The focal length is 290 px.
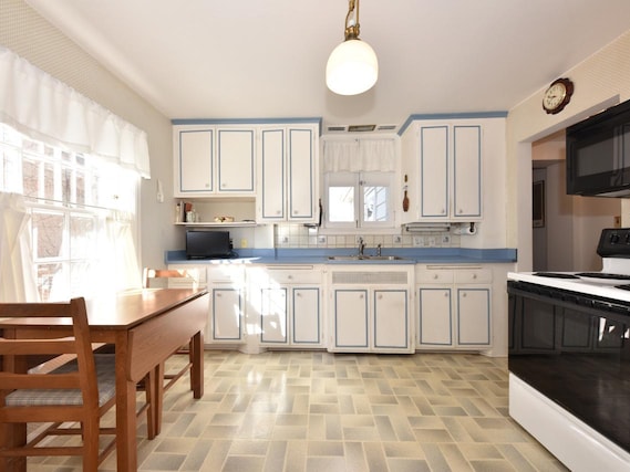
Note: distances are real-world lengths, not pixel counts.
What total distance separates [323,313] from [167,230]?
178 centimetres

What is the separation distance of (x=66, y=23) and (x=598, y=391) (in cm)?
329

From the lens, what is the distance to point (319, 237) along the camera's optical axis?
136 inches

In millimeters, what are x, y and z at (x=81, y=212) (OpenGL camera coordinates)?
(-1575, 157, -1954)

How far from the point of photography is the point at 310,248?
3.44 metres

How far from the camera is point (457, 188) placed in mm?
2961

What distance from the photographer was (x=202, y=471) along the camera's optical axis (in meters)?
1.41

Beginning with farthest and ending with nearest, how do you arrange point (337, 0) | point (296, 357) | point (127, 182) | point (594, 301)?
point (296, 357)
point (127, 182)
point (337, 0)
point (594, 301)

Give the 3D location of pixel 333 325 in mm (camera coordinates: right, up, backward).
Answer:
(178, -861, -2830)

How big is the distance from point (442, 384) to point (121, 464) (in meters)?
2.10

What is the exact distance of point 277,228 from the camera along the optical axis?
3.43 metres

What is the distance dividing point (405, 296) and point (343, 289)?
0.59 meters

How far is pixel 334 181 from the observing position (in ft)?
11.5

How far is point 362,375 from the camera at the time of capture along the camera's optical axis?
96.3 inches

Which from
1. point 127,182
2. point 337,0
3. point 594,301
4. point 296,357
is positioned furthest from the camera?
point 296,357

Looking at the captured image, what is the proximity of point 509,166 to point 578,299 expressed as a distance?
195cm

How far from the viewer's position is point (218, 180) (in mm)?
3074

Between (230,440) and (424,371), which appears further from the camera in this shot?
(424,371)

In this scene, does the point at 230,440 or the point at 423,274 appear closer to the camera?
the point at 230,440

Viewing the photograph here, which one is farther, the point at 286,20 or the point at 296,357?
the point at 296,357

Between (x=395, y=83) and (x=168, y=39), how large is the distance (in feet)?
5.40

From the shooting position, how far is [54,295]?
1.76 metres

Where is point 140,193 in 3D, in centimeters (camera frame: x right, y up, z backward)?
(-149, 36, -248)
